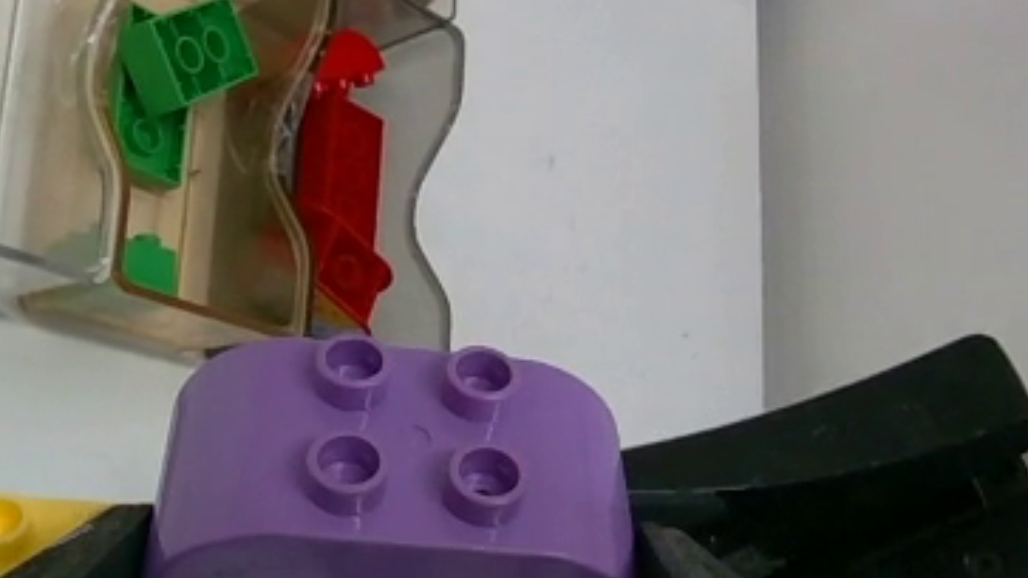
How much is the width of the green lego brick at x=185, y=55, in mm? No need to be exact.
31 mm

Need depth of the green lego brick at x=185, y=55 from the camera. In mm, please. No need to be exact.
406 mm

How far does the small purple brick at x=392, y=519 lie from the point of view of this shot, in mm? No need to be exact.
125 mm

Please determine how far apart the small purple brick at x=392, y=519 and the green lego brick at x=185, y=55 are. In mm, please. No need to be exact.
327 mm

